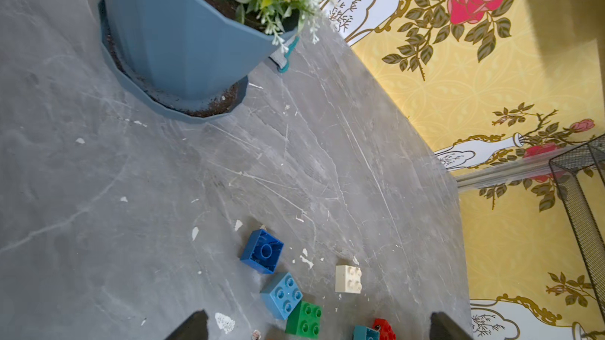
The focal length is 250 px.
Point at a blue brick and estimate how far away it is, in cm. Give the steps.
Pixel: (281, 296)
Endpoints: (268, 284), (295, 306)
Apparent size = √((295 − 268)² + (306 − 284)²) = 35 px
Real size ≈ 3.7 cm
Depth = focal length × real size / apparent size = 250 × 3.7 / 35 = 26.4 cm
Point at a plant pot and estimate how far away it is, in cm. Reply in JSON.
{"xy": [185, 51], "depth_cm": 17.3}
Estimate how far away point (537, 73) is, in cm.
55.4
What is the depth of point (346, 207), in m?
0.39
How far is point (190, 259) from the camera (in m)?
0.22
